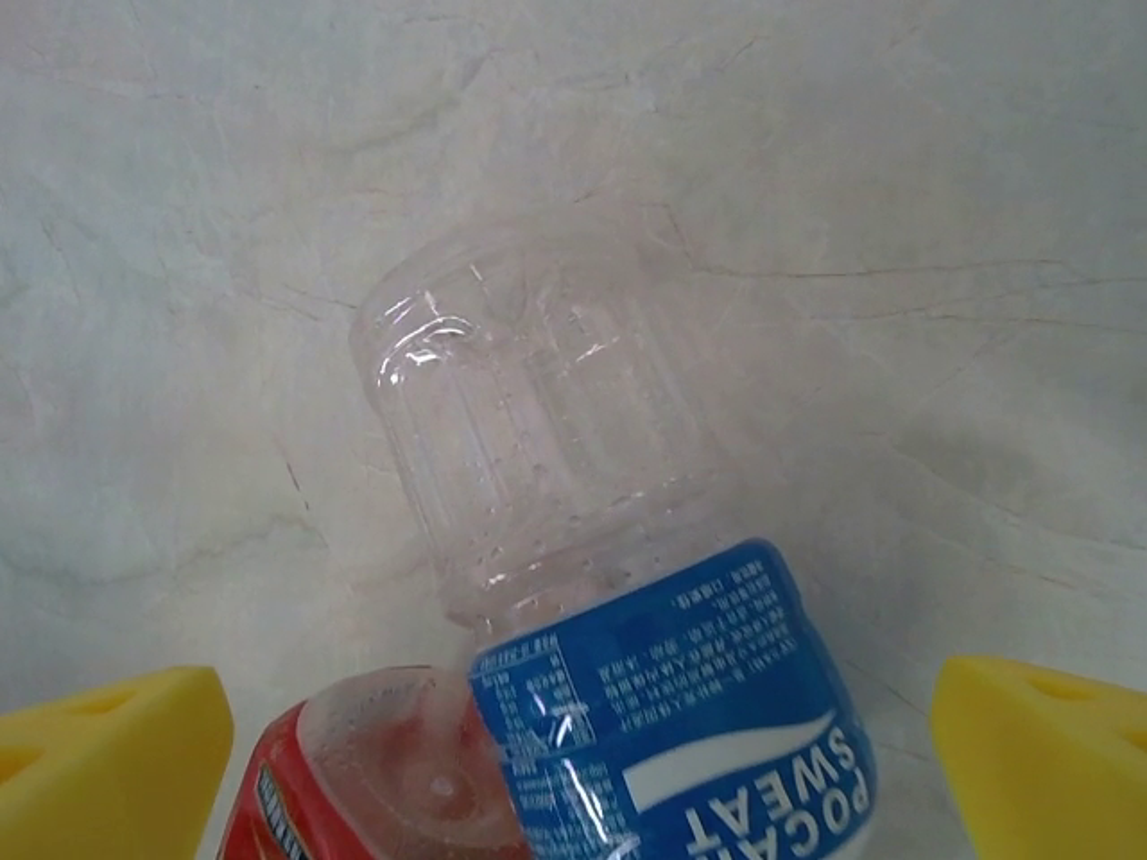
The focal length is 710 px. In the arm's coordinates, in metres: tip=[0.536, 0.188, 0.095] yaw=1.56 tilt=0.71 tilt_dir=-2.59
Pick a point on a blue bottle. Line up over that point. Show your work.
Blue bottle: at (681, 717)
Where the gripper would land: (614, 676)
Error right in the picture ≈ 0.009 m
Error up in the picture ≈ -0.006 m
Picture right, in the arm's axes = (cos(yaw), sin(yaw)) = (cos(1.56), sin(1.56)) = (0.011, 1.000)
Picture up, in the arm's axes = (-sin(yaw), cos(yaw)) = (-1.000, 0.011)
Move = error right * picture right + error up * picture up = 0.009 * (0.011, 1.000) + (-0.006) * (-1.000, 0.011) = (0.006, 0.009) m
Goal = tip + move = (0.536, 0.188) + (0.006, 0.009) = (0.542, 0.197) m
Distance to move = sqrt(0.006^2 + 0.009^2) = 0.011 m
Lined up before moving (within 0.02 m)? 0.011 < 0.02, so yes
